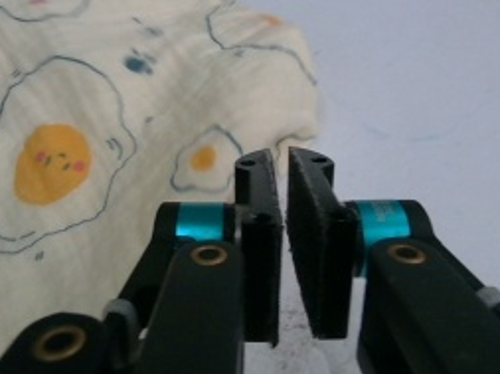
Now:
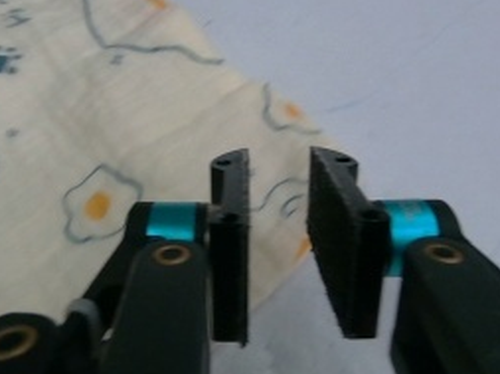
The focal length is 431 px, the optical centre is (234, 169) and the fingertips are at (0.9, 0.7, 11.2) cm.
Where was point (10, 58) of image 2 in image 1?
[147, 62]
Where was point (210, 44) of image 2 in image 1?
[314, 66]
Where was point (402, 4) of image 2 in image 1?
[472, 62]
